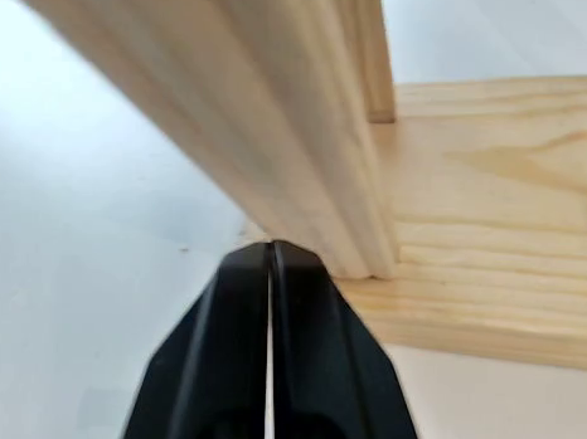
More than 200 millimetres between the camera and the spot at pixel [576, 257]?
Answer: no
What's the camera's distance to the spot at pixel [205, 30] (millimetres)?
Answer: 59
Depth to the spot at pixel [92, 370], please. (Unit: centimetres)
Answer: 16
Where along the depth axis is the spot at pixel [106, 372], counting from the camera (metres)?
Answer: 0.16
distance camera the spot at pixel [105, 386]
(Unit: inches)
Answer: 6
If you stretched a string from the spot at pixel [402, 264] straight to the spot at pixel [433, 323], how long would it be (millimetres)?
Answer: 25
